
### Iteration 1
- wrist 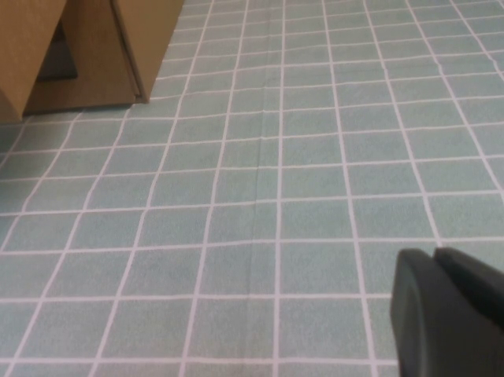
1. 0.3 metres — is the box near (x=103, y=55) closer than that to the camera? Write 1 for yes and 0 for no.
0
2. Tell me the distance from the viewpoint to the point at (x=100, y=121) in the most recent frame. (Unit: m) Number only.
0.446
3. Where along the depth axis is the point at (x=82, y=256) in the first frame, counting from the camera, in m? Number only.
0.317

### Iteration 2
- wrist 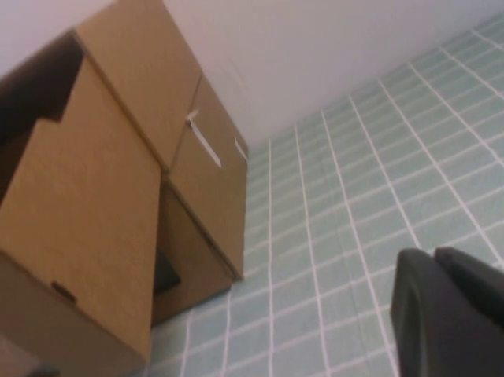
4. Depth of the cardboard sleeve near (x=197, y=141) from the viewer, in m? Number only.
0.585
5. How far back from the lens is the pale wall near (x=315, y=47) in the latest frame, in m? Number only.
0.762
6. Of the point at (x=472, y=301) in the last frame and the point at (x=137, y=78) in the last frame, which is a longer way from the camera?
point at (x=137, y=78) in the last frame
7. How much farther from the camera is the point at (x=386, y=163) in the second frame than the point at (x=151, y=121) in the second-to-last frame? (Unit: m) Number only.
0.115
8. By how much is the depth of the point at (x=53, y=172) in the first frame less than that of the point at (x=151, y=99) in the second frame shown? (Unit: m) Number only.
0.111
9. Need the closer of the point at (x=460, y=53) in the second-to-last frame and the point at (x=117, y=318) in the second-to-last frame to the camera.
point at (x=117, y=318) in the second-to-last frame
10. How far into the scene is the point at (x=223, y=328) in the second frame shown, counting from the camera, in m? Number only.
0.466
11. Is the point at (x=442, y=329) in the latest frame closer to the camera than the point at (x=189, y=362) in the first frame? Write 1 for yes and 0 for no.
1
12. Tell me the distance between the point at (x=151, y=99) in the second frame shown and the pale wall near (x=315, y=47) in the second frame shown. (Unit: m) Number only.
0.361
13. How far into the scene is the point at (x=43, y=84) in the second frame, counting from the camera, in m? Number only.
0.518
